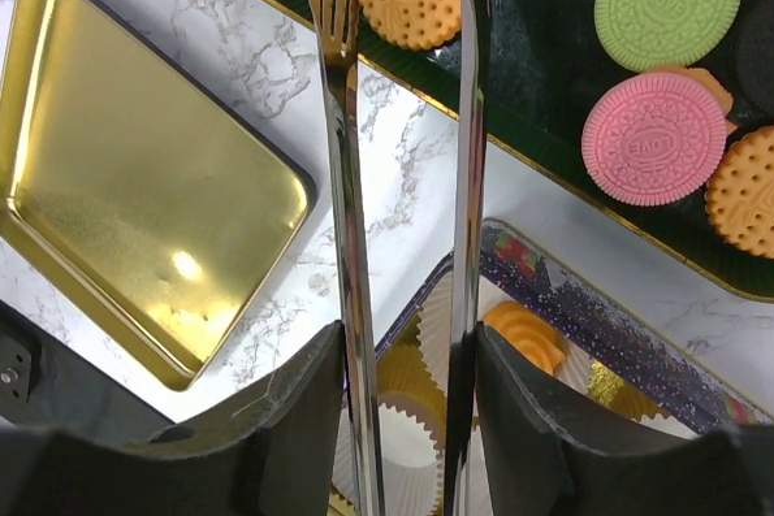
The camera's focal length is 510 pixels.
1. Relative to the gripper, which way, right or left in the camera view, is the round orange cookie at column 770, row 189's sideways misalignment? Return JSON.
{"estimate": "right"}
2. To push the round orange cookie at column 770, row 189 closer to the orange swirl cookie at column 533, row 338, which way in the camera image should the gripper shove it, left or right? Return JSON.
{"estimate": "left"}
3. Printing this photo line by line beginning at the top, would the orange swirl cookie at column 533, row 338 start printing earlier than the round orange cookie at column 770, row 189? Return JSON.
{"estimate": "no"}
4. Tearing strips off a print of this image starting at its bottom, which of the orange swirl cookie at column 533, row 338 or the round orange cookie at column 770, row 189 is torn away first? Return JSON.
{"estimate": "the orange swirl cookie"}
